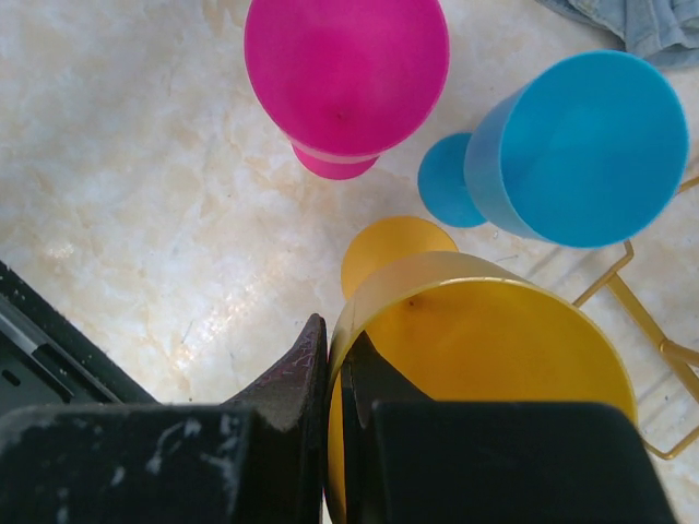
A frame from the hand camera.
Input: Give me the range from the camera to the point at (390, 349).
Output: around 18.3 centimetres
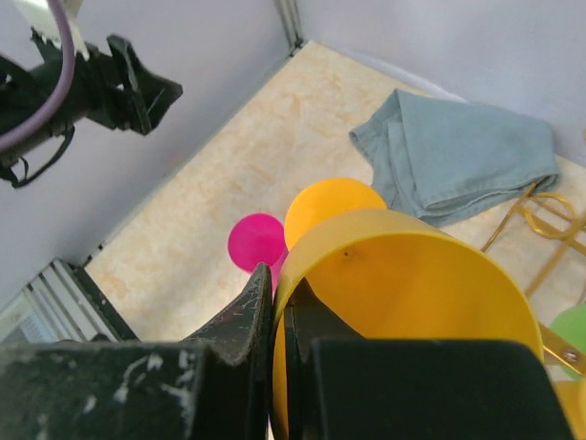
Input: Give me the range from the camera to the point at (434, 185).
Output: around 60.1 centimetres
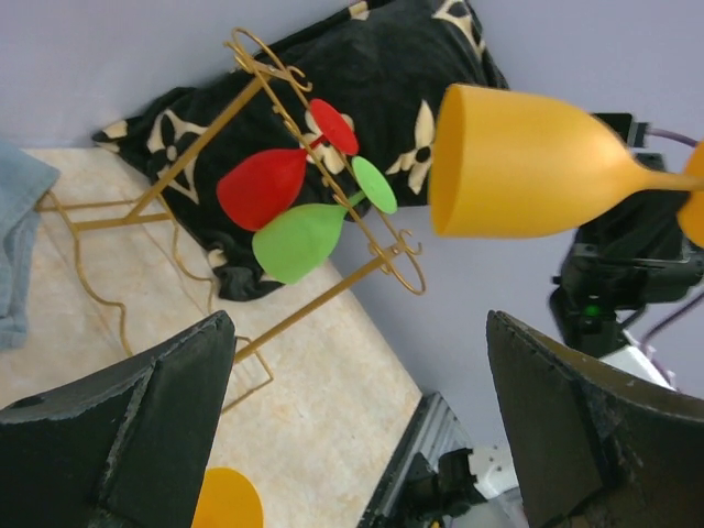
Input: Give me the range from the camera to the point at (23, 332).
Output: around 40.5 centimetres
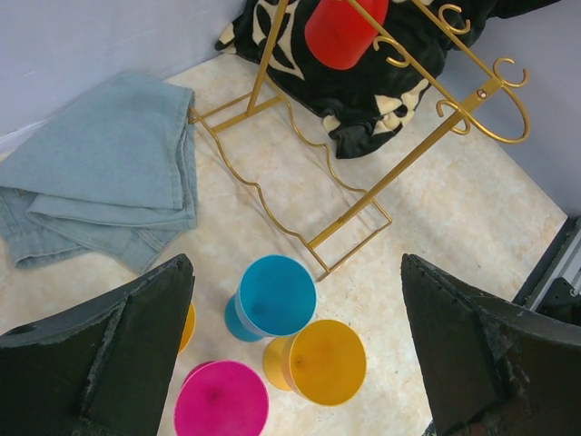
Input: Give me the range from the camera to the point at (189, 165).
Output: around 56.1 centimetres
